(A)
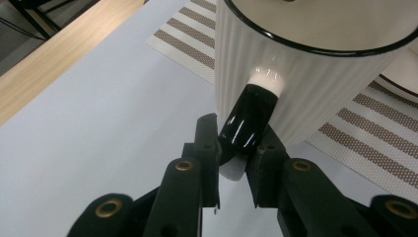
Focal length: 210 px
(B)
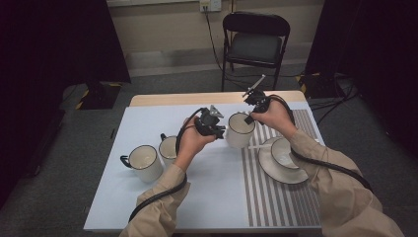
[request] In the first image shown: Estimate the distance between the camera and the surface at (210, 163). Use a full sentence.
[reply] The surface at (210, 163) has a depth from the camera of 3 inches.
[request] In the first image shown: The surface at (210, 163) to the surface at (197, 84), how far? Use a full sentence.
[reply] The Euclidean distance from the surface at (210, 163) to the surface at (197, 84) measures 6 inches.
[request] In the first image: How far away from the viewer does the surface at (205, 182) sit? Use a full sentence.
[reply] Along the camera's viewing axis, the surface at (205, 182) is 3 inches out.
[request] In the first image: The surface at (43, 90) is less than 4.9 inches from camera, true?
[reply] no
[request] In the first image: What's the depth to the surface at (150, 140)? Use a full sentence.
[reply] The distance between the lens and the surface at (150, 140) is 8 inches.
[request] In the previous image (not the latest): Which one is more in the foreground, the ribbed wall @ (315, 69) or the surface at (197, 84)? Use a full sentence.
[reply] Of the ribbed wall @ (315, 69) and the surface at (197, 84), the one in front from the camera's view is the ribbed wall @ (315, 69).
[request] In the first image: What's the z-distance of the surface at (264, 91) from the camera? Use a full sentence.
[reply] The estimated depth of the surface at (264, 91) from the camera is 3 inches.
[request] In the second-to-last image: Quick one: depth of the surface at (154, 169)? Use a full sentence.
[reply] The camera sees the surface at (154, 169) at a depth of 7 inches.
